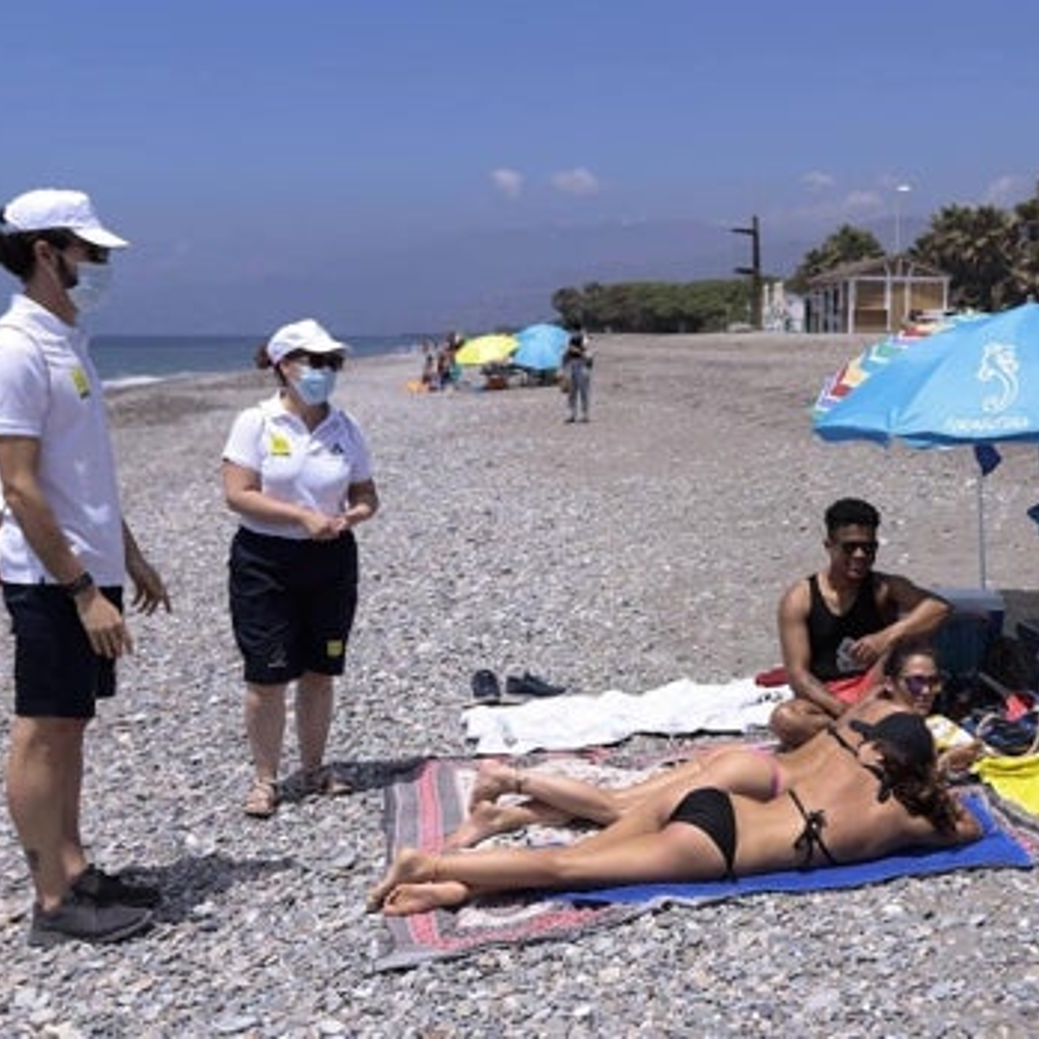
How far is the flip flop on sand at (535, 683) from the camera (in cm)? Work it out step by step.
Edges: (504, 687), (564, 688)
Actual span: about 33.8 cm
Apparent span = sqrt((564 - 504)^2 + (688 - 687)^2) = 60 px
Focal length: about 1410 px
Depth = focal length * actual span / apparent span = 1410 * 33.8 / 60 = 794.3 cm
